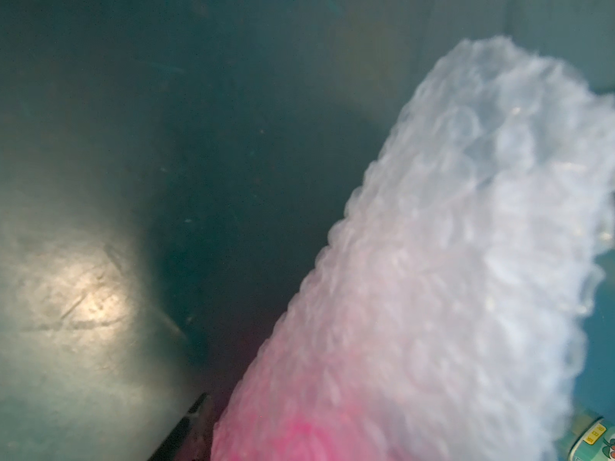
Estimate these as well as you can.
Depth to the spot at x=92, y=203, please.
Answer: 6.8 centimetres
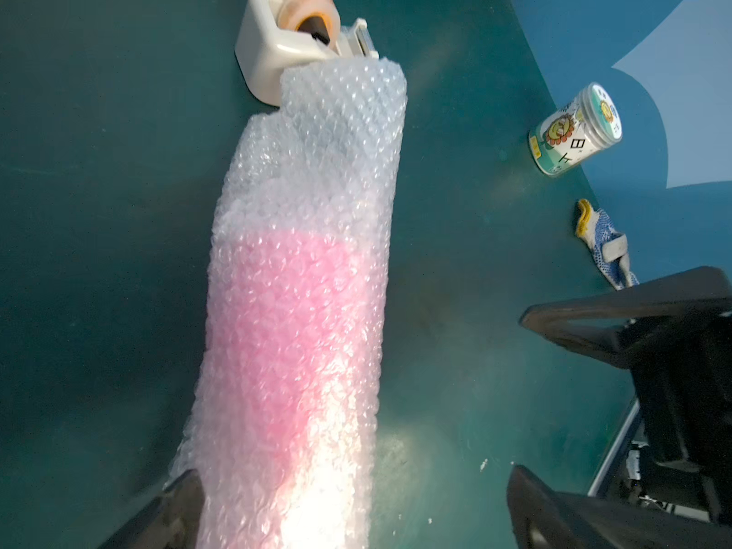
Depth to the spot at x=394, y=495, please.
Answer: 23.3 centimetres
